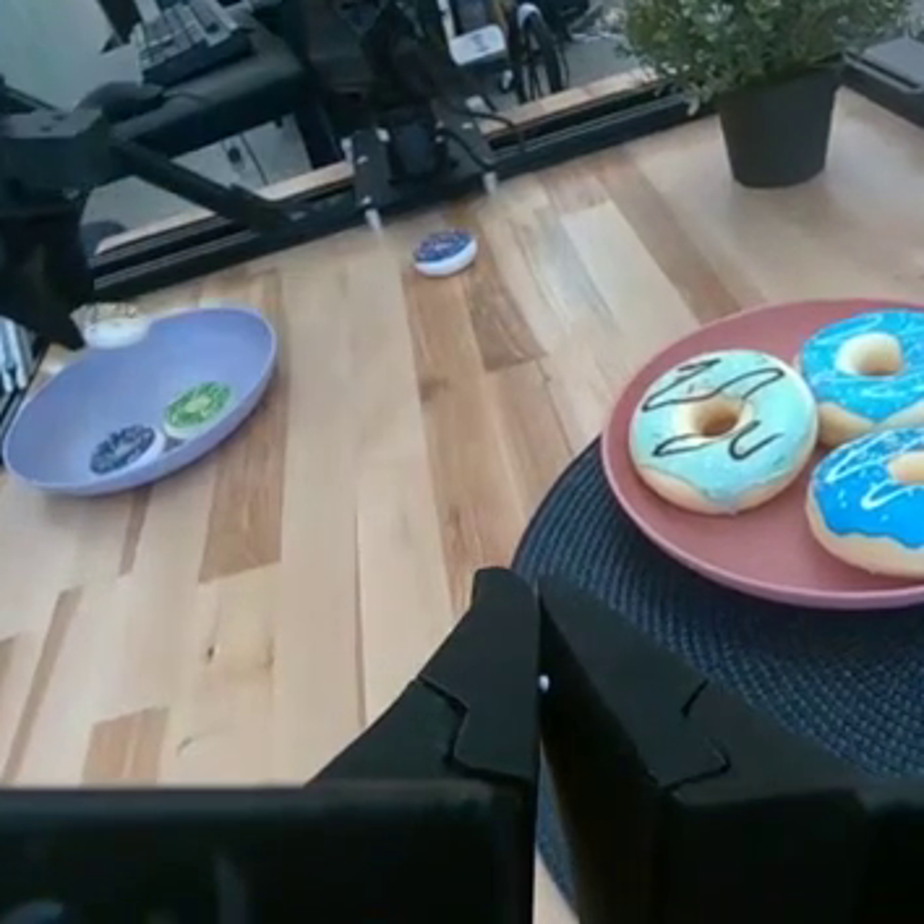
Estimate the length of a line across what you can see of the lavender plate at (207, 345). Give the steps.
Physical size ≈ 18.8 cm
Edge pixels: (9, 466), (276, 346)
Size in the image = √((276 - 9)² + (466 - 346)²) = 293 px
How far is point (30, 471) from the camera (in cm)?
54.0
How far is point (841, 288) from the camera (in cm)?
49.2
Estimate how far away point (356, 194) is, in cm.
74.6
